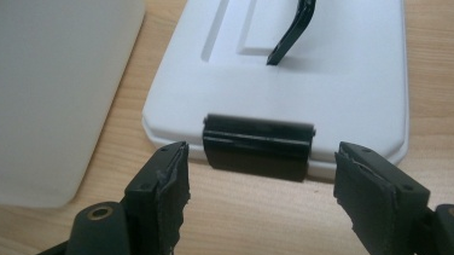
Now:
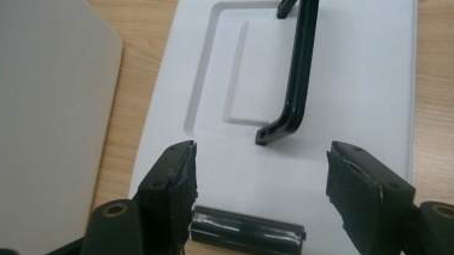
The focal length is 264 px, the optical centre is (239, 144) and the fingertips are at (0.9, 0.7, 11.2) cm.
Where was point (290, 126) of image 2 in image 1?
[299, 24]
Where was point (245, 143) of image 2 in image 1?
[257, 65]
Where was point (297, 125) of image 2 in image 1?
[306, 22]
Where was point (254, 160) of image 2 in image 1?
[265, 77]
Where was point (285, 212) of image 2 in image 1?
[295, 116]
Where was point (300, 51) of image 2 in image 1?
out of view
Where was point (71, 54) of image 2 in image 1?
out of view
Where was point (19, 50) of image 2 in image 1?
out of view
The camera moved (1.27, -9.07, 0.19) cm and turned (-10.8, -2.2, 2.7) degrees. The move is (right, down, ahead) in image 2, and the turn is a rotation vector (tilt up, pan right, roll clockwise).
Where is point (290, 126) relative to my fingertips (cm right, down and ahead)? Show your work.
Match in image 1: (299, 24)
Lens distortion: small
Corrected for the turn = (299, 24) rotated by (10.8, 2.2, -2.7) degrees = (310, -48)
Shift in y = -48 − 126 = -174 px
Pixels from centre = -48 − 144 = -192 px
Depth = (focal length × move down − pixels from centre × move ahead) ÷ shift = (264 × (-9.07) − (-192) × 0.19) ÷ (-174) = (-2394.48 − (-36.48)) ÷ (-174) = -2358 ÷ (-174) = 13.6 cm
Right of the camera = (x − centre x) × depth ÷ focal length = (290 − 239) × 13.6 ÷ 264 = 2.6 cm
Down from the camera = (y − centre y) × depth ÷ focal length = (126 − 144) × 13.6 ÷ 264 = -0.9 cm
Offset = (right, down, depth) − fingertips = (2.6, -0.9, 13.6) − (0.9, 0.7, 11.2) = (1.7, -1.6, 2.4) cm
If I closed now, would that point be between the fingertips? no
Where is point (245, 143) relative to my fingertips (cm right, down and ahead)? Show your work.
Match in image 1: (257, 65)
Lens distortion: small
Corrected for the turn = (257, 65) rotated by (10.8, 2.2, -2.7) degrees = (264, 5)
Shift in y = 5 − 143 = -138 px
Pixels from centre = 5 − 144 = -139 px
Depth = (focal length × move down − pixels from centre × move ahead) ÷ shift = (264 × (-9.07) − (-139) × 0.19) ÷ (-138) = (-2394.48 − (-26.41)) ÷ (-138) = -2368.07 ÷ (-138) = 17.2 cm
Right of the camera = (x − centre x) × depth ÷ focal length = (245 − 239) × 17.2 ÷ 264 = 0.4 cm
Down from the camera = (y − centre y) × depth ÷ focal length = (143 − 144) × 17.2 ÷ 264 = -0.1 cm
Offset = (right, down, depth) − fingertips = (0.4, -0.1, 17.2) − (0.9, 0.7, 11.2) = (-0.5, -0.8, 6.0) cm
If I closed now, would that point be between the fingertips? no
